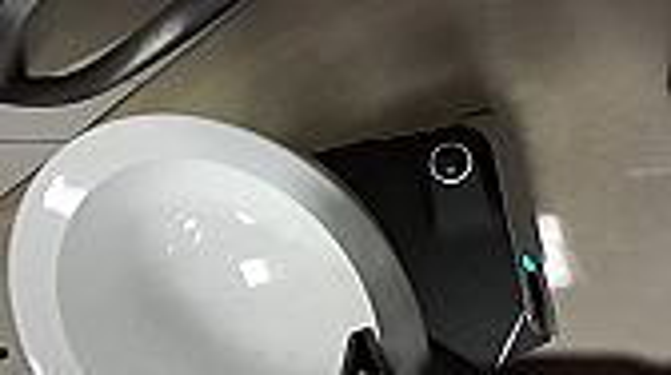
(1) I want to know how far the spot at pixel <629, 121> is from the camera. Give it in centimeters. No need to be exact. Number only.
Solution: 61
(2) I want to know how far the white bowl at <209, 269> is from the camera. Give it in centimeters. No need to be exact. Number only.
Solution: 18
(3) I want to know how far the spot at pixel <309, 189> is from the camera. Give it in centimeters. No need to be exact. Number only.
Solution: 15
